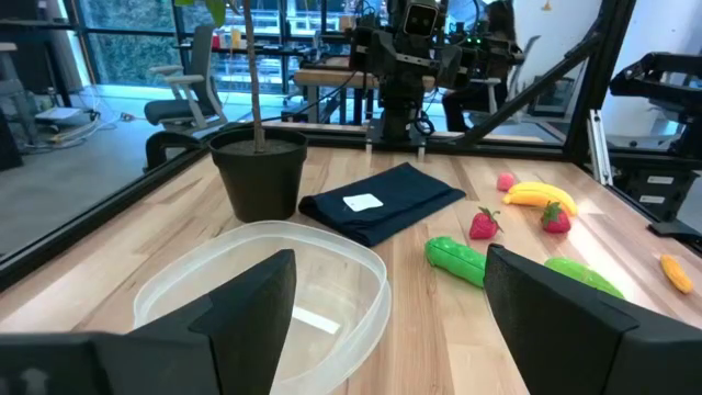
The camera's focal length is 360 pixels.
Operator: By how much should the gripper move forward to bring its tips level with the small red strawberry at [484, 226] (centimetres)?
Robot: about 30.0 cm
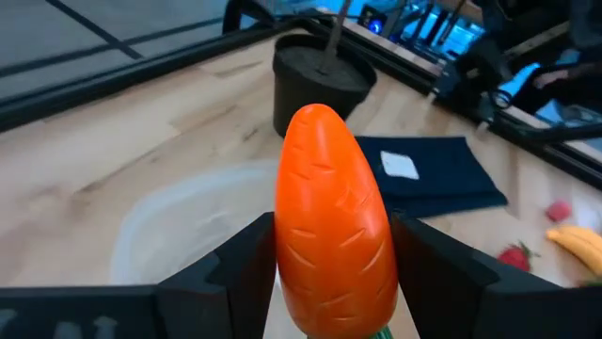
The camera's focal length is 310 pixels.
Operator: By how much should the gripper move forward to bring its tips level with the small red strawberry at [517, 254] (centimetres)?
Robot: about 17.4 cm
